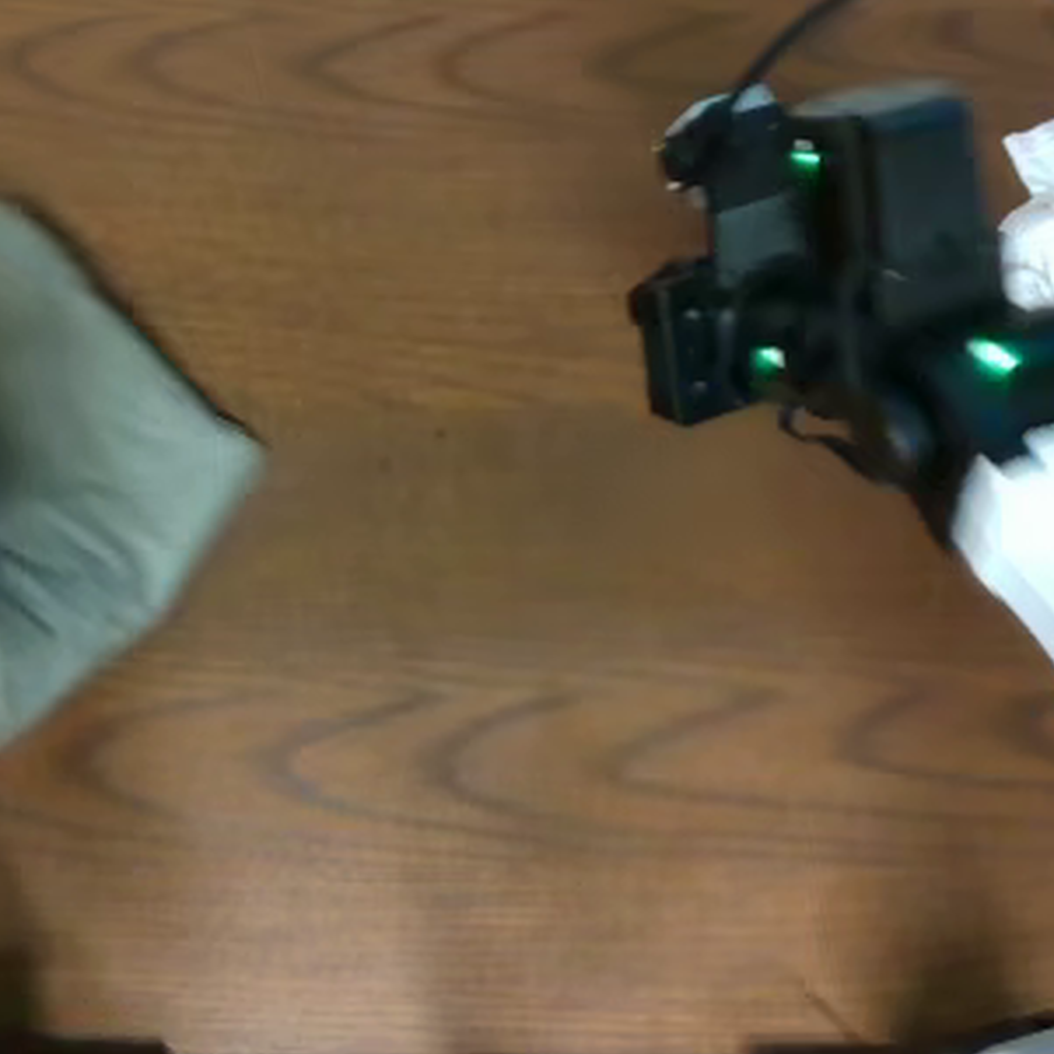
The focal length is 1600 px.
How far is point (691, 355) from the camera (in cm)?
68.0
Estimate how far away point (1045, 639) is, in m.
0.518
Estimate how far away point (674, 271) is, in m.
0.701
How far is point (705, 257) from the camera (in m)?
0.695
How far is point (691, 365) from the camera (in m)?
0.681
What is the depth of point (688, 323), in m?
0.675
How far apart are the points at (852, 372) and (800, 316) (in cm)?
7.2
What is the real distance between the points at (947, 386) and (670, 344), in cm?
16.3
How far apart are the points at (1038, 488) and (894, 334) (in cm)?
9.3
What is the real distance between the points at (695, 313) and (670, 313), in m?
0.013
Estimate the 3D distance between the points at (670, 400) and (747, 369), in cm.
3.5
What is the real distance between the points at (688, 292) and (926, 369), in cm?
15.5
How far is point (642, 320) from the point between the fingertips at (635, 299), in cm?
1.6
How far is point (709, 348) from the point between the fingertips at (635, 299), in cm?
10.3
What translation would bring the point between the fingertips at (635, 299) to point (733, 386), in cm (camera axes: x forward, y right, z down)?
-8.6, 2.7, 4.9
